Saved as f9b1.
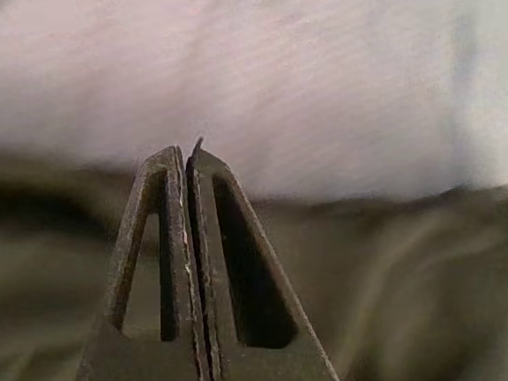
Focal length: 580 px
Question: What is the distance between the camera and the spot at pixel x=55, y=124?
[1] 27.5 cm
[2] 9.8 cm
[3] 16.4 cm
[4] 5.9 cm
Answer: 1

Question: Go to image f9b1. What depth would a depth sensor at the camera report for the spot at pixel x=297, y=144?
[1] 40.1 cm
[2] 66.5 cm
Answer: 1

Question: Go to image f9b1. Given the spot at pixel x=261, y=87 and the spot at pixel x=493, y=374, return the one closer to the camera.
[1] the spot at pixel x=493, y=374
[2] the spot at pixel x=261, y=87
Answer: 2

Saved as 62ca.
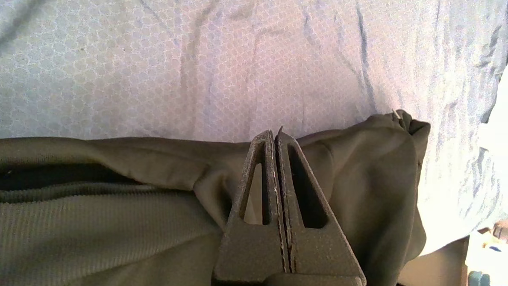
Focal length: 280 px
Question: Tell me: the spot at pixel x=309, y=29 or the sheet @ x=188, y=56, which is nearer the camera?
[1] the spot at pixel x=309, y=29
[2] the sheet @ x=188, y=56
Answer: 2

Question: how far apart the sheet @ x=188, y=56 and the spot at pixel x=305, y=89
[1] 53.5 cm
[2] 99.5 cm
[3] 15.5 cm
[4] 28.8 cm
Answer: 3

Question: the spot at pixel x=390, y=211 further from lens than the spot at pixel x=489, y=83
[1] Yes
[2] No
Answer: 2

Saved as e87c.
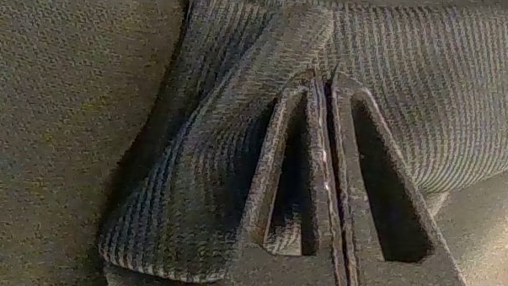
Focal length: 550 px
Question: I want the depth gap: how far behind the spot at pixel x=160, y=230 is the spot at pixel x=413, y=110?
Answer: 2.4 cm

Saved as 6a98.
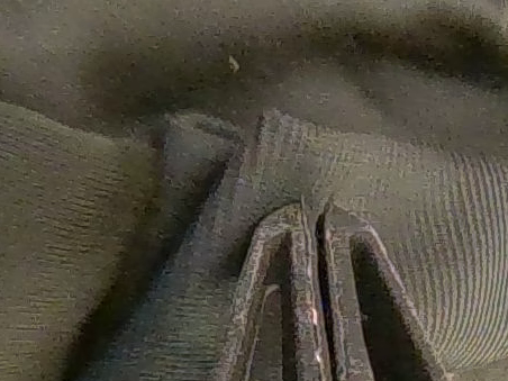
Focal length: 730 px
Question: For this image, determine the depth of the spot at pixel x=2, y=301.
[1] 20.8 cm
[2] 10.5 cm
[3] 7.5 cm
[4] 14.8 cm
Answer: 2

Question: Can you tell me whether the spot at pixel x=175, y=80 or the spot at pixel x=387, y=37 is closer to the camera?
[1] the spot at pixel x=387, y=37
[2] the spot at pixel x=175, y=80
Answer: 2

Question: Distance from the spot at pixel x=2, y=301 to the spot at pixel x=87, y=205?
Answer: 1.9 cm

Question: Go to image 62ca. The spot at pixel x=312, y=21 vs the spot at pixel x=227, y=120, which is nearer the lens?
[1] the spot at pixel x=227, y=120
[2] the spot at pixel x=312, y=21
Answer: 1

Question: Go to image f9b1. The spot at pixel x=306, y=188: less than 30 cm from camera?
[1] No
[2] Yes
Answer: 1

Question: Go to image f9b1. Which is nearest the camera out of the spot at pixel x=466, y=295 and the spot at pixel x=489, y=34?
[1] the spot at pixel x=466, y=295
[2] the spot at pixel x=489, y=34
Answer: 1

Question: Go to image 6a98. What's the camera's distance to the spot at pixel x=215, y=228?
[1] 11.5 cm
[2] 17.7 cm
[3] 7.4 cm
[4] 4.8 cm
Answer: 1

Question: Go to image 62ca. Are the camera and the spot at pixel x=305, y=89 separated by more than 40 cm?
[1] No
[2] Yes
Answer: 1

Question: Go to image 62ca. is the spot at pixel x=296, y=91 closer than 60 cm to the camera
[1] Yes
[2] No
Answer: 1

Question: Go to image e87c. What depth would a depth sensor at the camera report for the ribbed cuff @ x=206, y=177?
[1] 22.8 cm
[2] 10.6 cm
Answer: 2

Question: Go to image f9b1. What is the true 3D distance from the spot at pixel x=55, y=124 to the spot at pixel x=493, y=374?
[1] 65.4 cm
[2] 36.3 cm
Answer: 2

